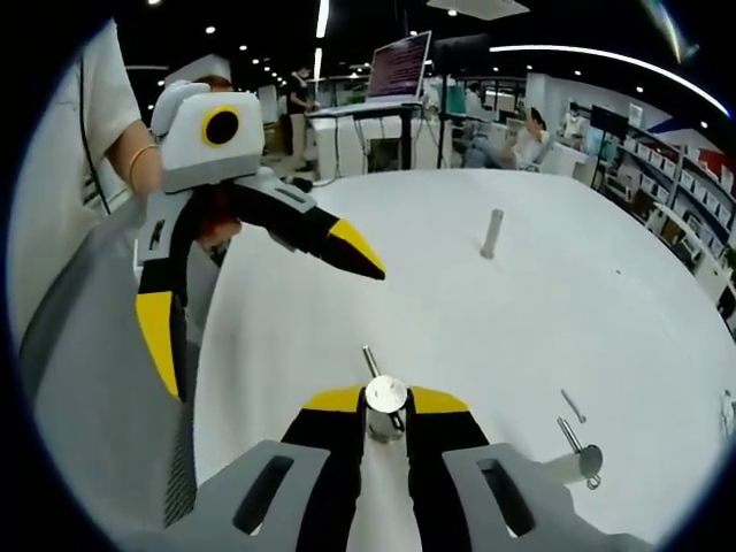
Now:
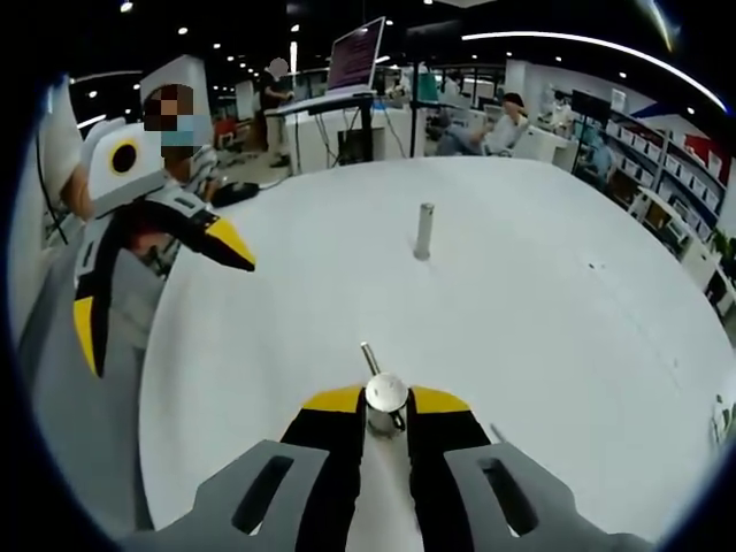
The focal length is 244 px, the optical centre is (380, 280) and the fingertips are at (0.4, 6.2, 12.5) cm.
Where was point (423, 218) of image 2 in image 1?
[493, 222]
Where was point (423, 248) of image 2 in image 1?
[489, 249]
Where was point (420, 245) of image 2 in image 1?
[487, 246]
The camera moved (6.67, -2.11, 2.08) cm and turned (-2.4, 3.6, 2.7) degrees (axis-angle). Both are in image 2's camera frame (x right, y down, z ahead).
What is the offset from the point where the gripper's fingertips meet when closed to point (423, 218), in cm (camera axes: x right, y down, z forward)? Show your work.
Same point in image 1: (493, 222)
Lens distortion: too large to triangulate
Depth by eye ≈ 23.5 cm
Right of the camera ≈ 4.3 cm
Down from the camera ≈ -6.2 cm
Offset = (right, down, depth) − fingertips = (4.3, -6.2, 23.5) − (0.4, 6.2, 12.5) = (3.9, -12.4, 11.0) cm
Would the fingertips close on that exact spot? no
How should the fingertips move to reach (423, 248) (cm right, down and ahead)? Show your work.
Same point in image 1: (489, 249)
Lens distortion: too large to triangulate
Depth by eye ≈ 25.9 cm
Right of the camera = (x − centre x) × depth / focal length = (423 − 380) × 25.9 / 244 = 4.6 cm
Down from the camera = (y − centre y) × depth / focal length = (248 − 280) × 25.9 / 244 = -3.4 cm
Offset = (right, down, depth) − fingertips = (4.6, -3.4, 25.9) − (0.4, 6.2, 12.5) = (4.2, -9.6, 13.4) cm
Would the fingertips close on that exact spot? no
